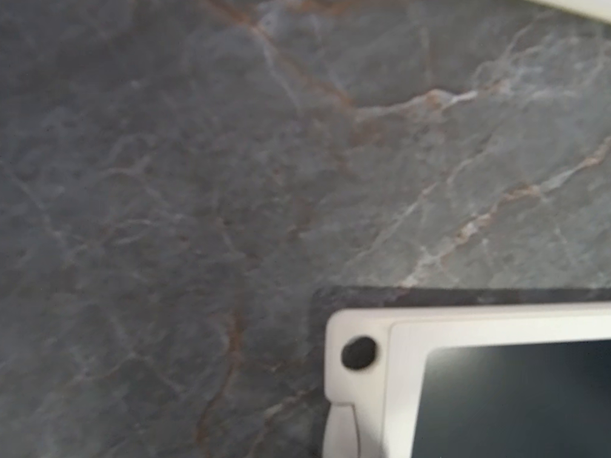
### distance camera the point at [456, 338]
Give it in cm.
8.4 centimeters

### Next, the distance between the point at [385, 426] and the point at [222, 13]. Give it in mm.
82 millimeters

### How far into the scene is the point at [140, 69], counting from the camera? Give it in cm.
6.9 centimeters

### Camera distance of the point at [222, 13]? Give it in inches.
2.7 inches

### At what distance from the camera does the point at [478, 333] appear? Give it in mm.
84 millimeters

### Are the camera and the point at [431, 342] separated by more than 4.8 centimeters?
Yes

